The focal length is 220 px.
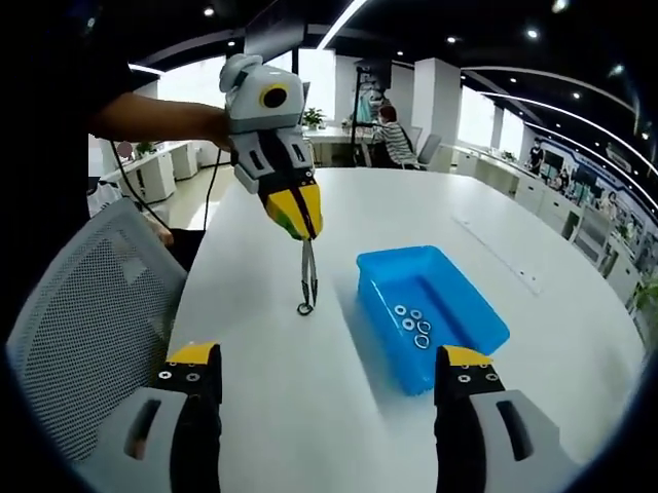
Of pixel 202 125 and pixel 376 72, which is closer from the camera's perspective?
pixel 202 125

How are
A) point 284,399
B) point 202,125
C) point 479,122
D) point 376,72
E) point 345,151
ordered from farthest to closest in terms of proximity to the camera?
point 479,122
point 345,151
point 376,72
point 202,125
point 284,399

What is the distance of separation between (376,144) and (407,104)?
227.0 centimetres

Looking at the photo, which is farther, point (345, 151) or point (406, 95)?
point (406, 95)

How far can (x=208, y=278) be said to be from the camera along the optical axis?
283mm

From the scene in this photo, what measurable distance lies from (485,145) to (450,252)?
5.76m

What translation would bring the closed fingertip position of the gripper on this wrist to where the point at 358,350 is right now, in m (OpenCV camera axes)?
(0.025, 0.042, 0.083)

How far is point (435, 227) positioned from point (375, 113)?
179.8cm

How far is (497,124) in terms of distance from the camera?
3.56 meters

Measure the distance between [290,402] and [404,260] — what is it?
218mm

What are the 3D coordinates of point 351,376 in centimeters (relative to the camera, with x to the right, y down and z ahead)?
(2.0, 12.1, 18.4)

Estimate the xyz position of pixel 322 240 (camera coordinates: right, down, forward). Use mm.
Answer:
(-13, -18, 378)

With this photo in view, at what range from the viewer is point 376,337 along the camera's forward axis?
0.22 meters

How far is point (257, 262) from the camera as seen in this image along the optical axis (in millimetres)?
321

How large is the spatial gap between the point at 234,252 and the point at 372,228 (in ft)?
0.85

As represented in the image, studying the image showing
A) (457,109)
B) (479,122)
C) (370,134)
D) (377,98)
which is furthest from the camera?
(479,122)

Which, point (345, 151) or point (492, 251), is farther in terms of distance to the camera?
point (345, 151)

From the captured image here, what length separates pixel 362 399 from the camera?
0.16m

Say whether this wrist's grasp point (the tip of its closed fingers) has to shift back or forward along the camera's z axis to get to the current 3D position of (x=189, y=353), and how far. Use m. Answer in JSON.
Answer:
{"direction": "back", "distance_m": 0.043}

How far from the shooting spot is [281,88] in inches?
6.05

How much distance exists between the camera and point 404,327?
227mm

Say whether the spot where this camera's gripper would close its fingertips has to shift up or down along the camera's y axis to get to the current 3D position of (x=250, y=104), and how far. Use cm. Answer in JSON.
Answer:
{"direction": "up", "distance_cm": 19.5}

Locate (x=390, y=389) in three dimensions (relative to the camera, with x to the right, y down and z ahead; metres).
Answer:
(0.057, 0.132, 0.171)

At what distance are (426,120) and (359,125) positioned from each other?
101.03 inches

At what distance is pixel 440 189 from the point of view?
68.4 centimetres

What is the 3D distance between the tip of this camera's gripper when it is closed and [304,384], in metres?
0.09

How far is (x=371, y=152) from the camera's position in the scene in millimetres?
2305
